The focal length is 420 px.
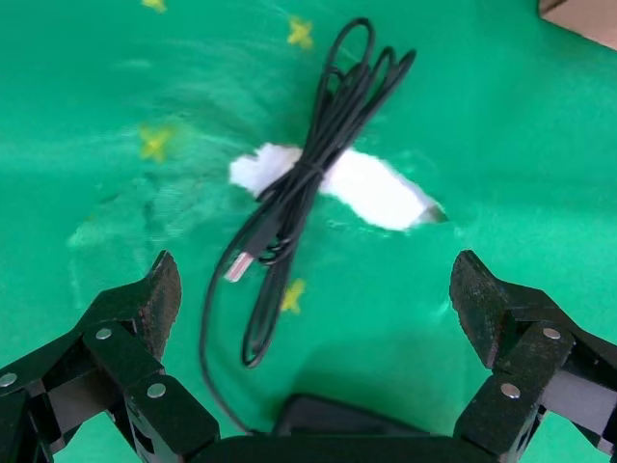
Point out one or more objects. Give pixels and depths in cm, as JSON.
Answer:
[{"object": "mouse", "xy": [337, 414], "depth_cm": 15.7}]

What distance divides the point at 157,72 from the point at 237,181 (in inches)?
1.86

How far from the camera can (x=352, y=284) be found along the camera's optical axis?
0.16 meters

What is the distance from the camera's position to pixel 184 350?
0.14 meters

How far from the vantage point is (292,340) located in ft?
0.51

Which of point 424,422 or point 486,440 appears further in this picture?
point 424,422

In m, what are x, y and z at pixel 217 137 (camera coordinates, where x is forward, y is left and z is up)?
(0.150, 0.033, 0.034)

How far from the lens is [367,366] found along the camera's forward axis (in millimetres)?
165

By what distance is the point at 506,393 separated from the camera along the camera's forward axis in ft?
0.27

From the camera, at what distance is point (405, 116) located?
0.569 feet

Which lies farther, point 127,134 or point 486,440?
point 127,134

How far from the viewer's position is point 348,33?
0.17 metres

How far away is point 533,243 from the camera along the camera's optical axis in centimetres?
19.0

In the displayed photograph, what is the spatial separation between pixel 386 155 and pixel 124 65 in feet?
0.34

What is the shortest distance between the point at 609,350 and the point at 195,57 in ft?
0.49

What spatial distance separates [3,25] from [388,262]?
159mm

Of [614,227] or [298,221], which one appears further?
[614,227]

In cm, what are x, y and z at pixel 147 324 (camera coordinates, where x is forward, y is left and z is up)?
(10.9, 4.2, -2.5)
